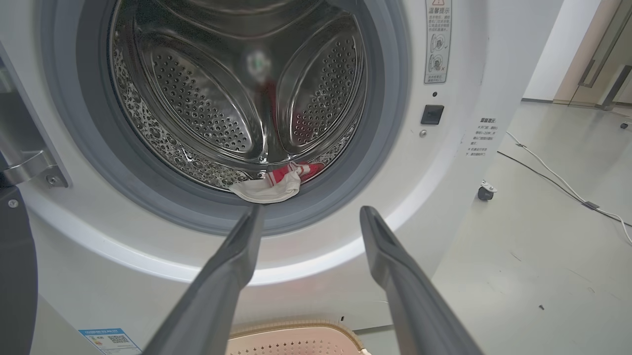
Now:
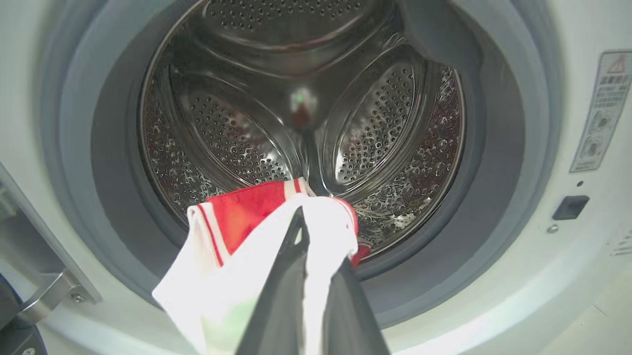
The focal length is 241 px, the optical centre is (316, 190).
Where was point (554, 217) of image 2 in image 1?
[421, 122]
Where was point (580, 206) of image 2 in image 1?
[438, 113]
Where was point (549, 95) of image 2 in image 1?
[399, 23]
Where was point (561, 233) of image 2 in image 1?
[429, 137]
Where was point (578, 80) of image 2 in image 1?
[418, 13]
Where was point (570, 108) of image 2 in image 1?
[416, 34]
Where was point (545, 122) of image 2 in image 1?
[400, 43]
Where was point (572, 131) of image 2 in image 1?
[421, 52]
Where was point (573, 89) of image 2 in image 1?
[416, 19]
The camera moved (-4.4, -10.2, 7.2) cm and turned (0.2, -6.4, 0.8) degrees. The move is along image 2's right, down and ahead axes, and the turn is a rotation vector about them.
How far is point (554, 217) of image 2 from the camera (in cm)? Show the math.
Match in image 1: (421, 122)
Lens distortion: too large to triangulate
Depth ≈ 19.0 cm
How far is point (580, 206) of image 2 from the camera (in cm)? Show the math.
Match in image 1: (438, 113)
Lens distortion: too large to triangulate
Depth ≈ 18.4 cm
